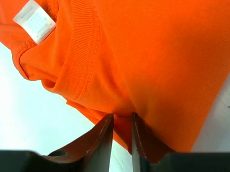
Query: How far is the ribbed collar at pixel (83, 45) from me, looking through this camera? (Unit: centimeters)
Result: The depth is 13.7 cm.
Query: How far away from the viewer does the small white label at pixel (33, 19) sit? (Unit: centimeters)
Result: 17.1 cm, roughly.
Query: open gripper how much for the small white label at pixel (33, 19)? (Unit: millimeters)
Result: 34 mm, roughly.
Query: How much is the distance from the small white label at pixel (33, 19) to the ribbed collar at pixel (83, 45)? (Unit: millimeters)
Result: Approximately 71 mm.
